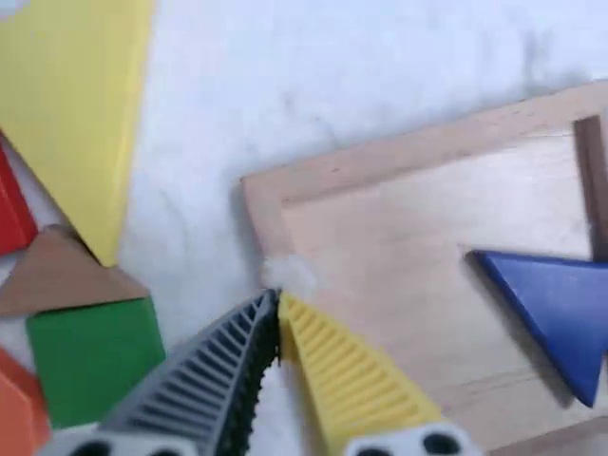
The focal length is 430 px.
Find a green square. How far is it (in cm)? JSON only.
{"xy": [90, 351], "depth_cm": 12.8}
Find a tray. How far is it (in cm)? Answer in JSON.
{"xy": [380, 161], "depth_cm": 12.9}
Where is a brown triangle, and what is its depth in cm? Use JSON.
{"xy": [62, 275], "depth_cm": 12.5}
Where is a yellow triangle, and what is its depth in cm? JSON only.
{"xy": [77, 114], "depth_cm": 12.0}
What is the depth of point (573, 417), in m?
0.149
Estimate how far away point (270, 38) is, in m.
0.130
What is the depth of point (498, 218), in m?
0.139
